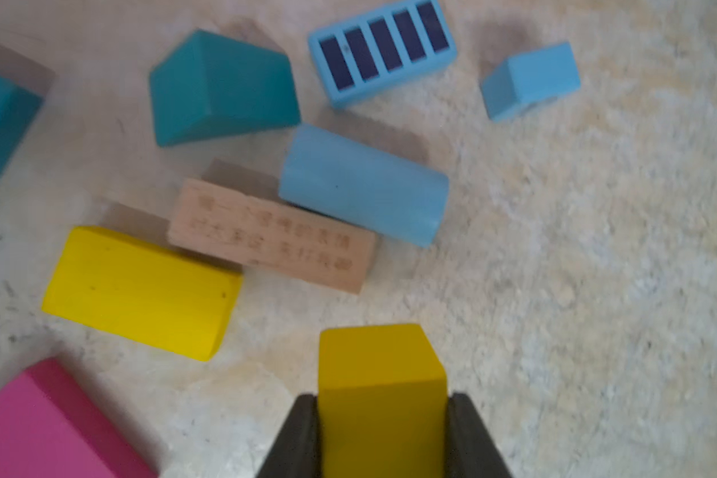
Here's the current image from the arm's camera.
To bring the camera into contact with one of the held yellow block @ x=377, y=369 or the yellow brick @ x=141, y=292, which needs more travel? the yellow brick
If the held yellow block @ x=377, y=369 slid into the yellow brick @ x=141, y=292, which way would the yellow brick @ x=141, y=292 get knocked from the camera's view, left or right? left
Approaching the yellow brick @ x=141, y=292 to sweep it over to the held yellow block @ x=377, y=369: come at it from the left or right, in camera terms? left
